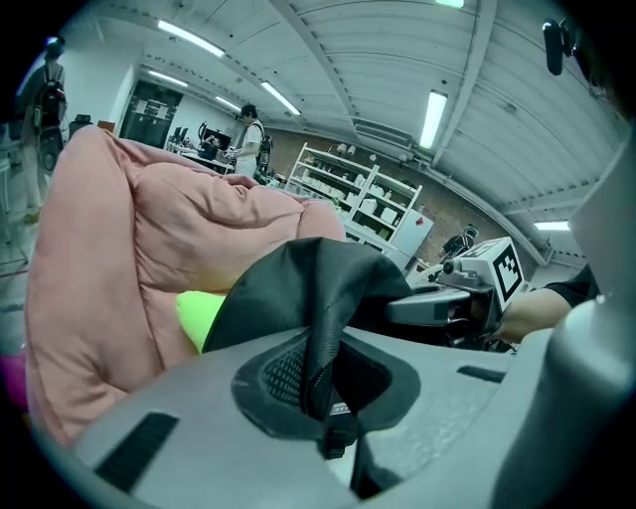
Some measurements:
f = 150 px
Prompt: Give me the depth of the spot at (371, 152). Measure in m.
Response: 3.19 m

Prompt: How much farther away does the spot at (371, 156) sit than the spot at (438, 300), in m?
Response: 2.91 m

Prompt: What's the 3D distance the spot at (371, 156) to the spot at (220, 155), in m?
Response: 3.06 m

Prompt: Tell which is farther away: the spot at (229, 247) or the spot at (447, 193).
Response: the spot at (447, 193)

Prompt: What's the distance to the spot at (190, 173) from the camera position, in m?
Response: 0.19 m

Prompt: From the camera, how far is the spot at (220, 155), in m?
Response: 1.57 m

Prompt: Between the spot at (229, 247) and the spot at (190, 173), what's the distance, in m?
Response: 0.15 m

